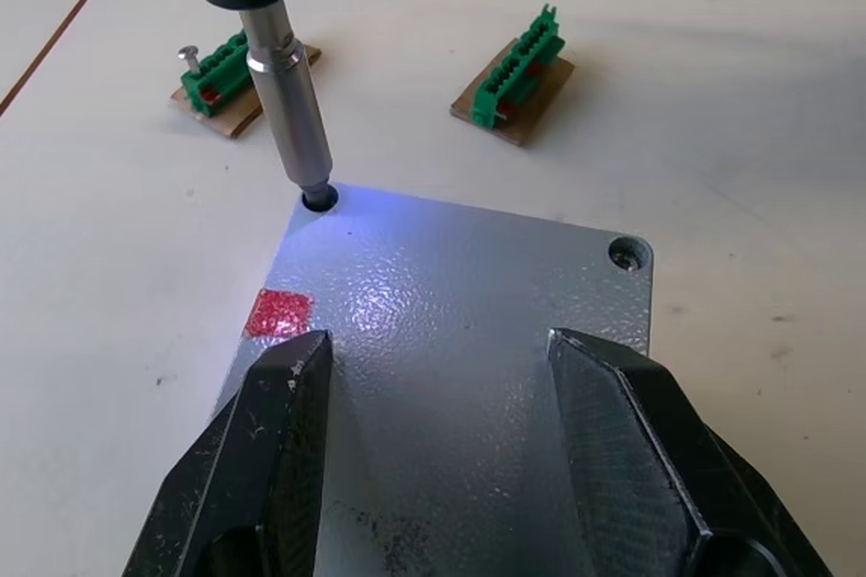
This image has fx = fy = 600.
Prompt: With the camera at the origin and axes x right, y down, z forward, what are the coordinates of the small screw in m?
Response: (-0.062, -0.081, 0.191)

